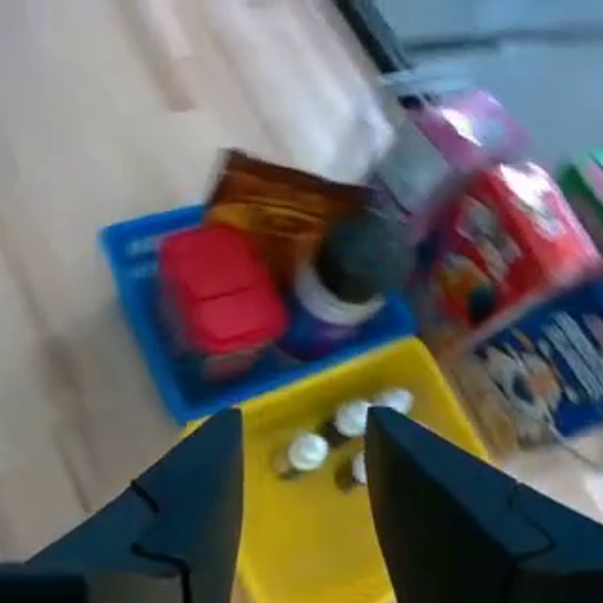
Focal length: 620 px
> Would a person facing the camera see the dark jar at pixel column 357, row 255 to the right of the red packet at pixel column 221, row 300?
No
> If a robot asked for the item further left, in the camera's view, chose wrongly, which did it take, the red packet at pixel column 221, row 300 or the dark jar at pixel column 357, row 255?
The dark jar
